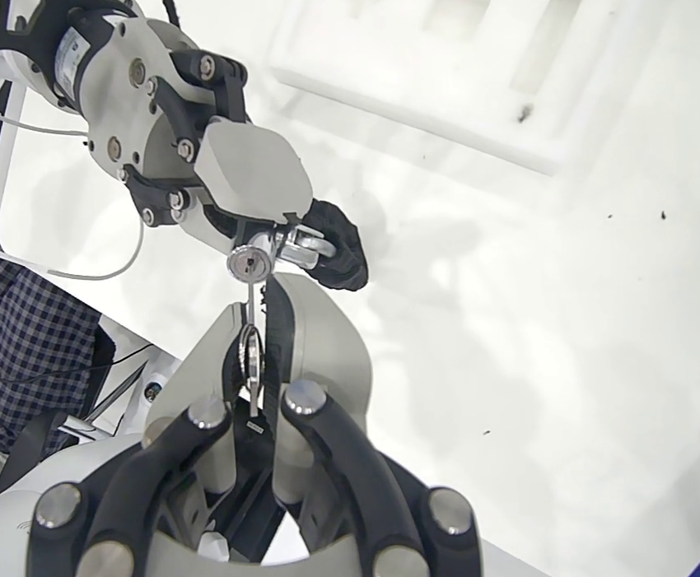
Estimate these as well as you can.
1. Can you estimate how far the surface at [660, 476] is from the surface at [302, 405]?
46.7cm
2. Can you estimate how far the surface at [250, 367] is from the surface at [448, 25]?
40.5cm
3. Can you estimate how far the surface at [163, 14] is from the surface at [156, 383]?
64.8cm
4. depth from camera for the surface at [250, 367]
11.0cm
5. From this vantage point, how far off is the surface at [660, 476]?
40.3cm
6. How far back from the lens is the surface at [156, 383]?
76.1cm
